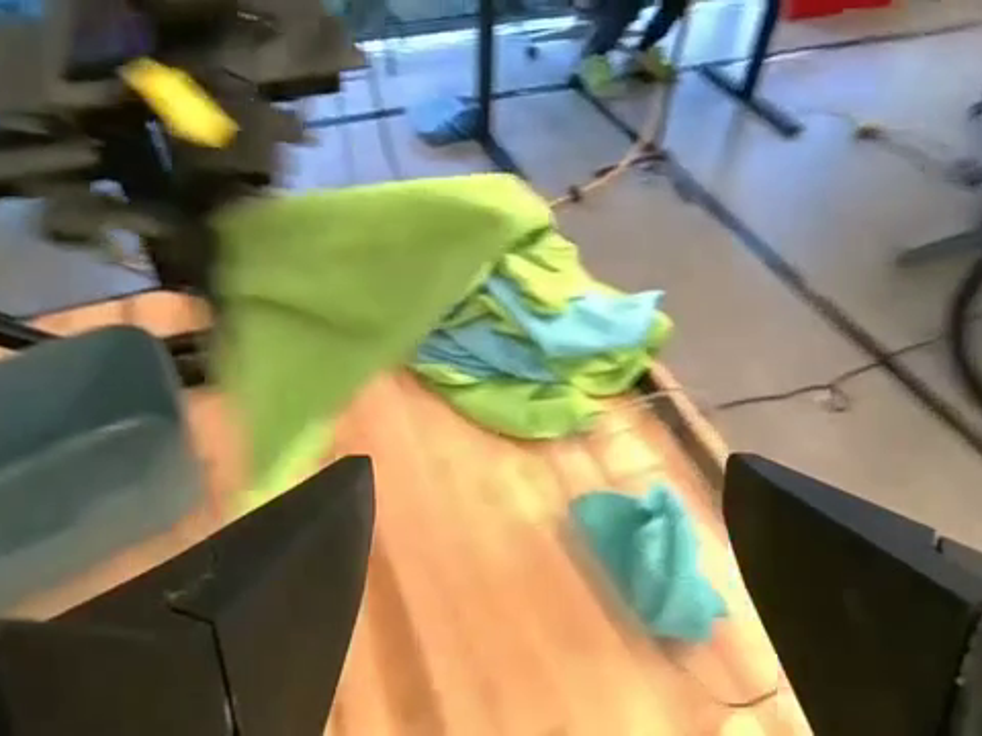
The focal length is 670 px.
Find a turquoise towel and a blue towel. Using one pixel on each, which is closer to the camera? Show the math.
Turquoise towel: pixel (639, 532), depth ~ 55.4 cm
Blue towel: pixel (602, 324), depth ~ 71.4 cm
Comparison: 55.4 < 71.4
Closer: turquoise towel
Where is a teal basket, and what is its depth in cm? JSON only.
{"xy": [7, 471], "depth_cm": 63.1}
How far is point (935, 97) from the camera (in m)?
3.38
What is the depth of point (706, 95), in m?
3.35
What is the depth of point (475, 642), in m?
0.56
